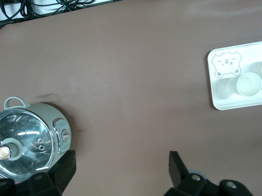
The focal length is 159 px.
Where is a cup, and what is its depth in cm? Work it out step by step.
Pixel: (249, 83)
Endpoints: (244, 73), (244, 96)
Size in the image = 96 - 73 = 23 px
Actual size ≈ 7.0 cm
Distance = focal length × actual size / size in the image = 159 × 7.0 / 23 = 48.4 cm
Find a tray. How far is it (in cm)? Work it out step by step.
Pixel: (221, 98)
Endpoints: (234, 46), (241, 107)
Size in the image = √((241 - 234)² + (107 - 46)²) = 61 px
Actual size ≈ 22.2 cm
Distance = focal length × actual size / size in the image = 159 × 22.2 / 61 = 57.9 cm
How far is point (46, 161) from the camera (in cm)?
53.1
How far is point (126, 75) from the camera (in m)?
0.595
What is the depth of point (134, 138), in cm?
61.2
